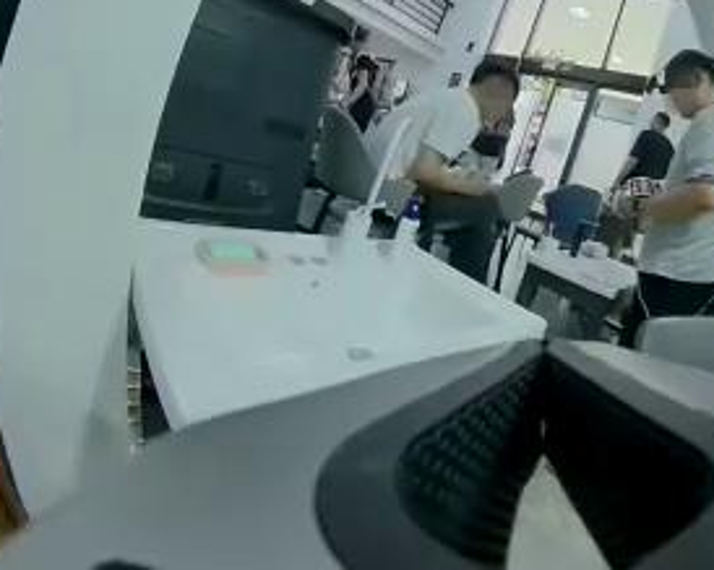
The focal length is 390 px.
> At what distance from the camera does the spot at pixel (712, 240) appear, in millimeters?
The spot at pixel (712, 240) sits about 926 millimeters away.
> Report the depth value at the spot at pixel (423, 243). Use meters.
1.464 meters or so.
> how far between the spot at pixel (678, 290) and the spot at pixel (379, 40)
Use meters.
Just about 7.195 meters.
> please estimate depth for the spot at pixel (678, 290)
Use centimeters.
That's 104.8 centimeters.
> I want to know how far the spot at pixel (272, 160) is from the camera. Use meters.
Roughly 1.022 meters.
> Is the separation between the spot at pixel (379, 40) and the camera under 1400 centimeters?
yes
